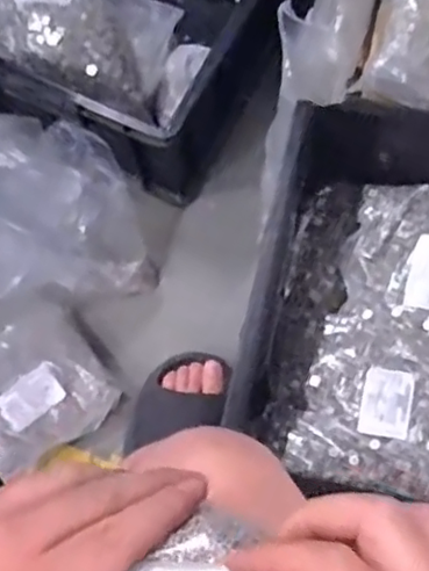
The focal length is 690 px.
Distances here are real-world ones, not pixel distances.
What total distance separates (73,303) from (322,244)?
343 millimetres

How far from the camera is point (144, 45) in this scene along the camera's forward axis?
93.5cm

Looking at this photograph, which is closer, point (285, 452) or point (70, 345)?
point (285, 452)

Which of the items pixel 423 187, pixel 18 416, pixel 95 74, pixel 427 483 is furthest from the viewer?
pixel 95 74

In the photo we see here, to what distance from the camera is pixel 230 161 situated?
903 millimetres

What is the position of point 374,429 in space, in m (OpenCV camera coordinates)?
(0.135, 0.121, 0.564)

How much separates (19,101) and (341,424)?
60.1 centimetres

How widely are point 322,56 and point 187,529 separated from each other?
2.255ft

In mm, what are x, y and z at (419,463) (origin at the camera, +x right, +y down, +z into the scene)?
(168, 146, 548)

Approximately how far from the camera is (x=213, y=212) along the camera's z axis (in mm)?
872

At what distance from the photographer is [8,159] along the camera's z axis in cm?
90.8

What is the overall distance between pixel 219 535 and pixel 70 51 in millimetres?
743

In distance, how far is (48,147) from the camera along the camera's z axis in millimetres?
915

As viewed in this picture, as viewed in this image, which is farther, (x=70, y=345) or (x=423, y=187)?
(x=70, y=345)

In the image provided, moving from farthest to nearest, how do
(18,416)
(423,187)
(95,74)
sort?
1. (95,74)
2. (18,416)
3. (423,187)

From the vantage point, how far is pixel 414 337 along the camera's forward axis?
613 mm

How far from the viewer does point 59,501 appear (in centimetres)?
28.1

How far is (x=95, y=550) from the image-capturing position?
263 millimetres

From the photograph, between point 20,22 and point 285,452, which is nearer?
point 285,452

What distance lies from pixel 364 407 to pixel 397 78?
0.39 m

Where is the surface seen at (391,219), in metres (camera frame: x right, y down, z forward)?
(0.169, -0.062, 0.662)

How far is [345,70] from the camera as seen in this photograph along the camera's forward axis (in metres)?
0.84

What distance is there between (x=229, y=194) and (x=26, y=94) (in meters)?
0.28
